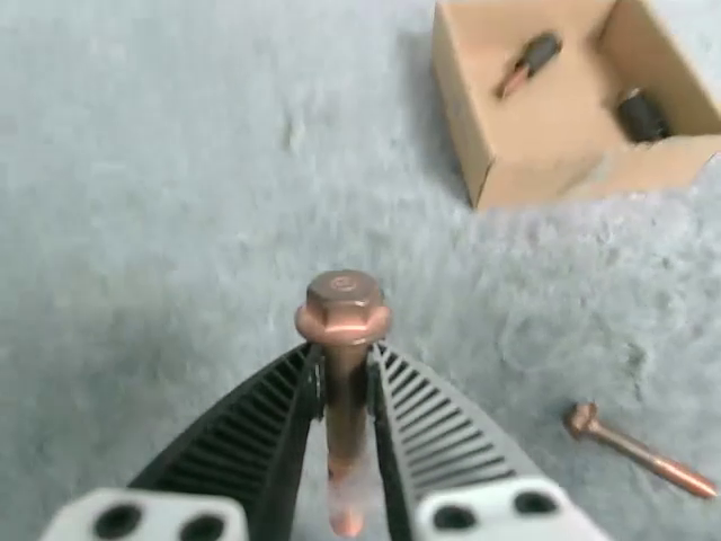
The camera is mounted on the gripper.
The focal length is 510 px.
the spot at pixel column 446, row 361 distance to camera: 28.3 cm
the spot at pixel column 514, row 520 → the spot at pixel column 446, row 361 length: 21.4 cm
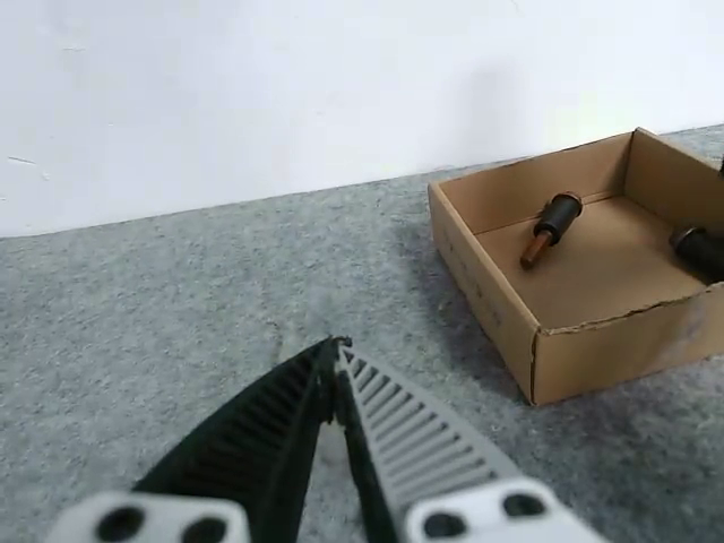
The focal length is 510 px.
the spot at pixel column 189, row 421 distance to camera: 27.1 cm
the spot at pixel column 274, row 63 → the spot at pixel column 155, row 125 length: 11.8 cm
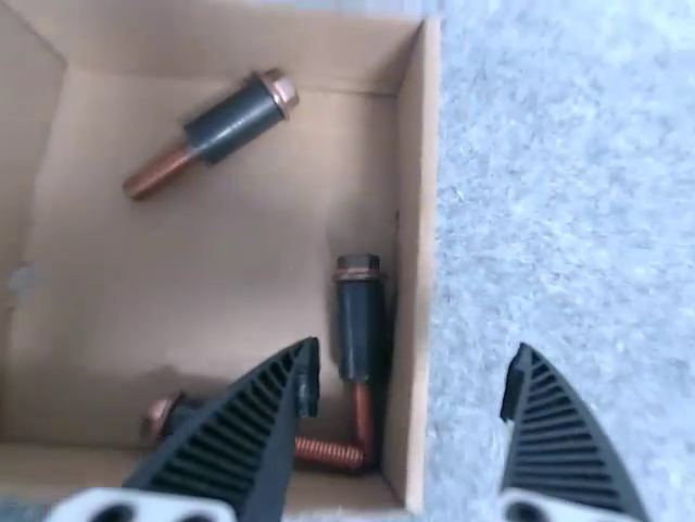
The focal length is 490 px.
the spot at pixel column 570, row 312 distance to camera: 19.3 cm
the spot at pixel column 415, row 486 → the spot at pixel column 666, row 207 length: 15.4 cm
